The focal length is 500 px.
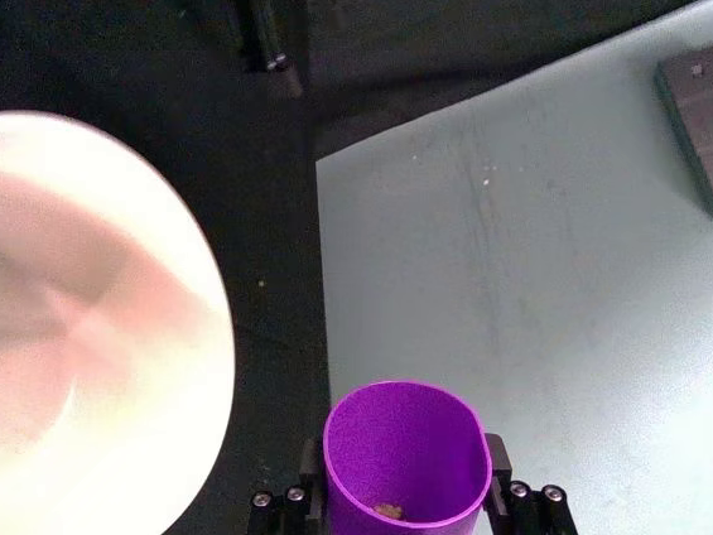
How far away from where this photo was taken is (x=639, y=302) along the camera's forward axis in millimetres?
688

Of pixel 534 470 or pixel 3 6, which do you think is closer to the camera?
pixel 3 6

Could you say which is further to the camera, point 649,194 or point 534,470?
point 649,194

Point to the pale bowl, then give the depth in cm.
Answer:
(220,350), 21.4 cm

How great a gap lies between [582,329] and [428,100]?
433 mm

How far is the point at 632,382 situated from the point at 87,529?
68.7cm

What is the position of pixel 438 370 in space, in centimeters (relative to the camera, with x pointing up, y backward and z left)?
(-15.8, -76.1, -12.6)

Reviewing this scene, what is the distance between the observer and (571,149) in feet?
2.629

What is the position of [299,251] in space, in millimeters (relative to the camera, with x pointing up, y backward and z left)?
(15, -492, 56)

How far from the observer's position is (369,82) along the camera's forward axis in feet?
2.783

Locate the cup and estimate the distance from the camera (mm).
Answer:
[406,468], 168 mm

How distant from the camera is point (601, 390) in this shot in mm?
669

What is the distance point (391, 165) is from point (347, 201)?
0.104 metres

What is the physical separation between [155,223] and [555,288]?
2.155 ft

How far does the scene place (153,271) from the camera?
0.215 metres

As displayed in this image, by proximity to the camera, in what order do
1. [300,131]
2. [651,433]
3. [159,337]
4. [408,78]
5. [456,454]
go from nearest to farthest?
[456,454]
[159,337]
[300,131]
[651,433]
[408,78]

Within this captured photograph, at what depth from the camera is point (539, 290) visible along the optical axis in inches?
29.31

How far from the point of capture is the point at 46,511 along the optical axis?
157mm

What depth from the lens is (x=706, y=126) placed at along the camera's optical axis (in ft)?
2.326
